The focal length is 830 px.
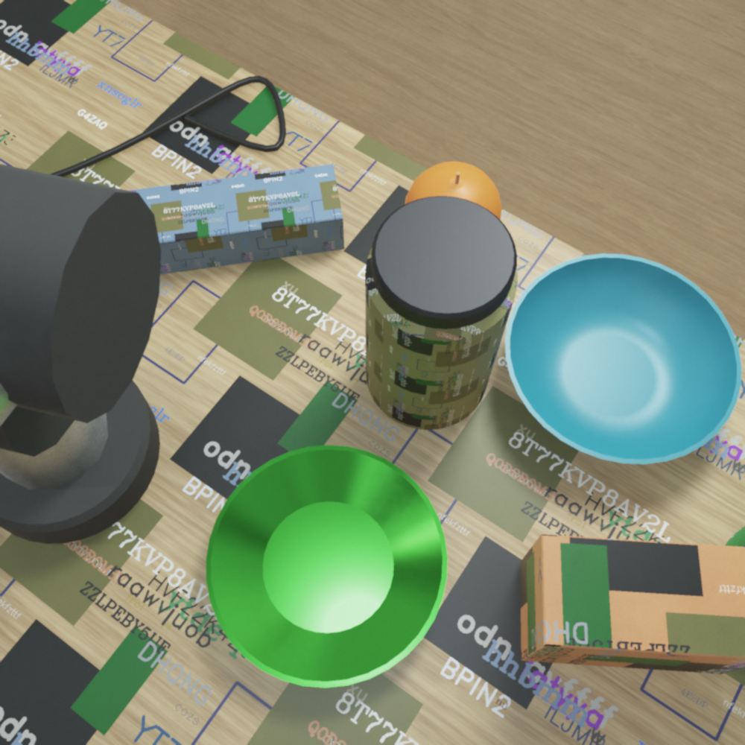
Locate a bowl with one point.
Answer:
(623,358)

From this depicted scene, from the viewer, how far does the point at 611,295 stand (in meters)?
0.581

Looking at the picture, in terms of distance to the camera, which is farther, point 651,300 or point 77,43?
point 77,43

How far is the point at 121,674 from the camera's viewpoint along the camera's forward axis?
486 mm

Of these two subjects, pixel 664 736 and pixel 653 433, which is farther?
pixel 653 433

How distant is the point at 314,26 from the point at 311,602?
1.398 metres

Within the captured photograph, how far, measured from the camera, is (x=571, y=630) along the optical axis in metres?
0.430

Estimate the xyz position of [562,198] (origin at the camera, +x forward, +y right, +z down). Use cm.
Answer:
(145.4, 33.3, -30.6)

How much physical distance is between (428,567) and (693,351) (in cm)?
23.5

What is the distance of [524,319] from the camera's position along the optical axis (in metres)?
0.561

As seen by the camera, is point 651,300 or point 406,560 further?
point 651,300

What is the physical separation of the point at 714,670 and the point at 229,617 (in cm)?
28.0

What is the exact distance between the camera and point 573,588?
0.439m

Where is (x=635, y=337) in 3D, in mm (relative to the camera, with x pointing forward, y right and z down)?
(579, 184, -25)

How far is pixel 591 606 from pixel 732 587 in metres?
0.077

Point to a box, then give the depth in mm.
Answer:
(633, 604), 436 mm

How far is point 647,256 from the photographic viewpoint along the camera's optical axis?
140.3cm

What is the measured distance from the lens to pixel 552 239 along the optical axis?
61.9 cm

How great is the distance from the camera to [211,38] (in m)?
1.615
